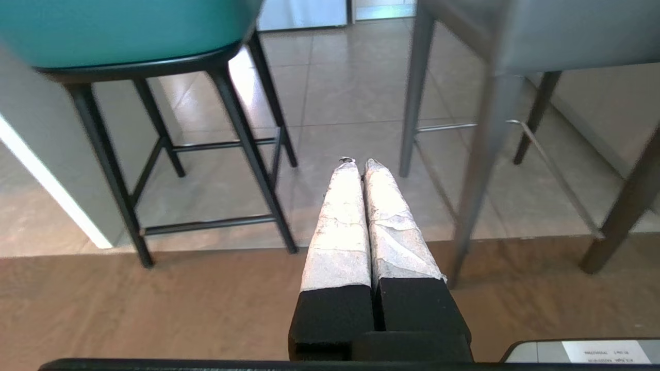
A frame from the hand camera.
What's the range from the camera to the spot at (58, 305), in centimeters? A rough figure will do. Answer: 84 cm
The spot at (266, 24) further away than the spot at (580, 106)? Answer: Yes
What's the range from the camera to the spot at (242, 31), in centimeters? A rough figure will do. Answer: 57 cm
From this vantage point, how far off is the spot at (174, 348), in centimeters? A rough figure will do. Answer: 75 cm
Depth estimate for the spot at (295, 218), please. [centimeters] A rough figure will do. Answer: 101 cm
Give the 3D distance separating the spot at (174, 348) and the spot at (580, 106). [centimeters] A rough figure will do. Answer: 140 cm
For this image, determine the depth of the spot at (228, 168). [centimeters] A rough figure will do. Answer: 120 cm
